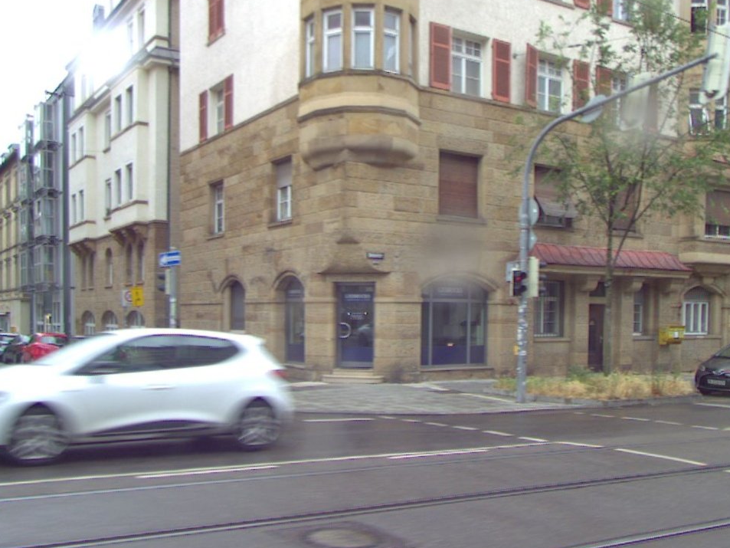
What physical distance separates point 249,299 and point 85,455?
1528cm

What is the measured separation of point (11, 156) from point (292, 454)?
5657cm

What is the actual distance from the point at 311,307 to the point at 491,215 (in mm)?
5827

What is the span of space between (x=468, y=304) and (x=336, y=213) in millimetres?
6079

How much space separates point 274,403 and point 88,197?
32.3 meters

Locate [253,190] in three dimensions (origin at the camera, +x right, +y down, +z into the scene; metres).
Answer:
(-3.43, -2.45, 23.13)

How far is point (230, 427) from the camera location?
9107 millimetres

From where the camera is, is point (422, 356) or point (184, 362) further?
point (422, 356)

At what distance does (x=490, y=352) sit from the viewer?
862 inches

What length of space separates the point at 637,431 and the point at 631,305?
1640 centimetres

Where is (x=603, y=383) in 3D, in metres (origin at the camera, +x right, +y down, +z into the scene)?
(5.42, 2.43, 17.58)

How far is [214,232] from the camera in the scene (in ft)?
83.8

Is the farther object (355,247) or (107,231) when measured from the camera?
(107,231)

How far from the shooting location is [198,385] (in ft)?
28.4

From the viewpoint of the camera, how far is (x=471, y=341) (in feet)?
72.4

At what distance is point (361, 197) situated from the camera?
763 inches

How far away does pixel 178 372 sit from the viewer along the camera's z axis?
8.56 meters

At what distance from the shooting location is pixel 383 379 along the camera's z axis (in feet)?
60.8

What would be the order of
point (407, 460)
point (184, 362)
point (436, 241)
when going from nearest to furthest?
point (407, 460), point (184, 362), point (436, 241)

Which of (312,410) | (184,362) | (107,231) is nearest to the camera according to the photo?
(184,362)

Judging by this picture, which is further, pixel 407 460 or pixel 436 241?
pixel 436 241

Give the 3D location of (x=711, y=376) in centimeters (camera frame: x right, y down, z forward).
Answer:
(946, 275, 2137)

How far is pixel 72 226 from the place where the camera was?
3984 cm
